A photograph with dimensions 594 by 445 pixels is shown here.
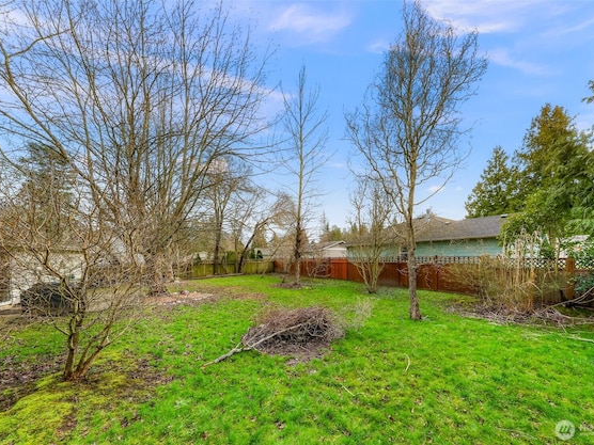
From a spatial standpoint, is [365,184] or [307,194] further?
[307,194]

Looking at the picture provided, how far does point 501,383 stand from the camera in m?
3.26

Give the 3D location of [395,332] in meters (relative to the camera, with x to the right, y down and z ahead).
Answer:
(1.95, 2.15, 5.30)

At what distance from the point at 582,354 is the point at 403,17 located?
23.1 feet

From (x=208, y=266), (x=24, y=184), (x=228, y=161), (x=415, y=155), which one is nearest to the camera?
(x=24, y=184)

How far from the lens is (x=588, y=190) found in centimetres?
647

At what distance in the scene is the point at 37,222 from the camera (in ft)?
9.63

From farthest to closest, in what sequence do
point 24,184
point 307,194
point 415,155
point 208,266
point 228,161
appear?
point 208,266, point 307,194, point 228,161, point 415,155, point 24,184

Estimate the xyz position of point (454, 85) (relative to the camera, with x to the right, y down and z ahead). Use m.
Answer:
(3.42, -2.96, 5.81)

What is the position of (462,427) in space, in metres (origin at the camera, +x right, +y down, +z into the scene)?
(1.58, 1.96, 2.56)

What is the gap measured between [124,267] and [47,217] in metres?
0.89

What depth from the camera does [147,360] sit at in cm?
436

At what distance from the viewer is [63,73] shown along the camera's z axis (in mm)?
6477

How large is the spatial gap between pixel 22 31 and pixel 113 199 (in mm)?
5269

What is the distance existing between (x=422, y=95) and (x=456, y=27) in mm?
1496

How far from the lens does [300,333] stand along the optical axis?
488 cm

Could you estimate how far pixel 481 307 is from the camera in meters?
7.12

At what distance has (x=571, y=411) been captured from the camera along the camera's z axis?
268 cm

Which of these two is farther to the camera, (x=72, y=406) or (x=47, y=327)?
(x=47, y=327)

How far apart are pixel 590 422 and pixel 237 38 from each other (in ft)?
30.1

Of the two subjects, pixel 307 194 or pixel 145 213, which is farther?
pixel 307 194

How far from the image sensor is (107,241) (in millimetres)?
3083

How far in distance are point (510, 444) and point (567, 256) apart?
7.31 m
